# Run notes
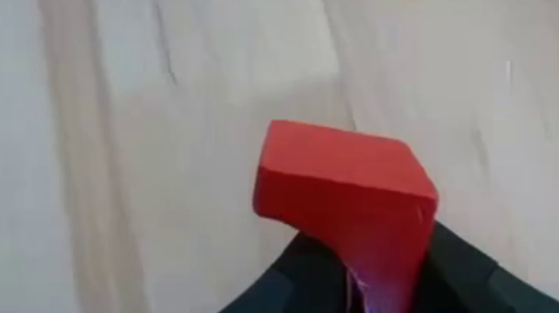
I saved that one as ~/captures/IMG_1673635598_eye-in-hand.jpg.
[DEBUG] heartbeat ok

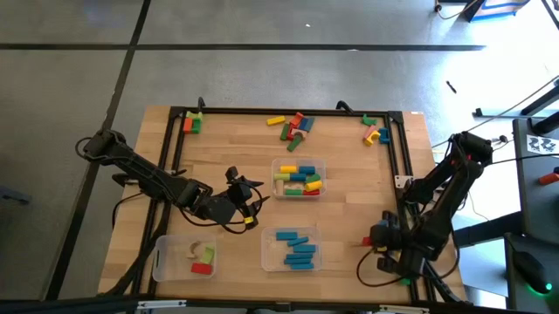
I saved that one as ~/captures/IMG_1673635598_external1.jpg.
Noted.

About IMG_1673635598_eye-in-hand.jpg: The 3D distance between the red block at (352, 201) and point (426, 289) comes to 22 millimeters.
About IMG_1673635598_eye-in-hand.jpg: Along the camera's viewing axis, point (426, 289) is 82 millimeters out.
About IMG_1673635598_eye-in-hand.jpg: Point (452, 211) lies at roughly 175 millimeters from the camera.
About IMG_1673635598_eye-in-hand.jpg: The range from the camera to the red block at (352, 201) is 77 millimeters.
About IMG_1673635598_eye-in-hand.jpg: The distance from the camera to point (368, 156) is 94 millimeters.
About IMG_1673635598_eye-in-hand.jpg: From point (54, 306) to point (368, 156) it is 155 millimeters.
